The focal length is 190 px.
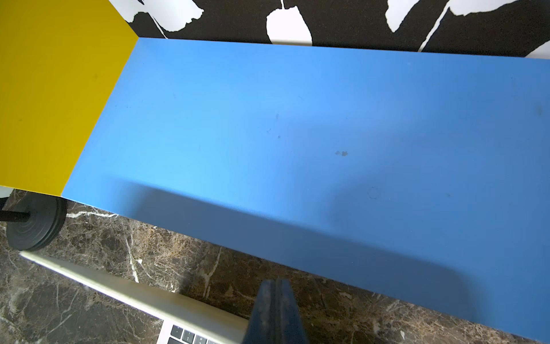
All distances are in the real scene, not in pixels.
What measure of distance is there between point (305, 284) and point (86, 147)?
31.1 centimetres

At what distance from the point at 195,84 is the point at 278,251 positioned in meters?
0.19

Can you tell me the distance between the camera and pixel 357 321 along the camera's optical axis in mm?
251

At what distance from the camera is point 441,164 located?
0.500 feet

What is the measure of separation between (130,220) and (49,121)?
204mm

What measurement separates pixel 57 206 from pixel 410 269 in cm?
54.3

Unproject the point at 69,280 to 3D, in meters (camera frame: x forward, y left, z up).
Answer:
(0.327, 0.345, -0.163)

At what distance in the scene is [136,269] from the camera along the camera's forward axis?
31.4cm

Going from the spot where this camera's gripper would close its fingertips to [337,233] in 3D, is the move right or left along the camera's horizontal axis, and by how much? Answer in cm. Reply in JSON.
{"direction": "right", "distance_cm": 5.0}

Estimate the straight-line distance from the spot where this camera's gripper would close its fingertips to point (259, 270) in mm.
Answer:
208

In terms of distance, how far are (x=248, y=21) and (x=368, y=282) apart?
0.36m

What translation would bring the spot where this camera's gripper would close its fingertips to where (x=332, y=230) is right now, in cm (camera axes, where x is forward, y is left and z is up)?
(5.7, -4.7, 1.2)

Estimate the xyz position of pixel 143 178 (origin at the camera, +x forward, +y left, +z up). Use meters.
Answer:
(0.192, 0.128, -0.001)

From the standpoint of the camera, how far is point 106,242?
335mm

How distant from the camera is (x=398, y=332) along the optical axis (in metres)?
0.24

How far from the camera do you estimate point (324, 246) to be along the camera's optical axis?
150 millimetres

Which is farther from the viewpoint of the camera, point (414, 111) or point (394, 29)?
point (394, 29)

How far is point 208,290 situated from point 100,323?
7.13 inches

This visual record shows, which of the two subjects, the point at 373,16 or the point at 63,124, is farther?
the point at 373,16

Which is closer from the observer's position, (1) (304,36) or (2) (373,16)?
(2) (373,16)

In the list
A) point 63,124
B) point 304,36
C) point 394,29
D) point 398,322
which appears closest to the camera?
point 63,124

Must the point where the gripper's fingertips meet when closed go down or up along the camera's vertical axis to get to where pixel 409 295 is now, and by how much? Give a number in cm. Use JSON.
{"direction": "down", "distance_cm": 2.6}

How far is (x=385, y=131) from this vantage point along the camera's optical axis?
16.7cm

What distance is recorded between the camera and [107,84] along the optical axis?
224 millimetres

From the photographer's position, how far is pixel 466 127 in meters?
0.16

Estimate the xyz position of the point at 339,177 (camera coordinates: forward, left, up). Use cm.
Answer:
(16.2, -5.7, 0.0)

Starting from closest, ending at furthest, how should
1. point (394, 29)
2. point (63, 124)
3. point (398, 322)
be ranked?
point (63, 124), point (398, 322), point (394, 29)
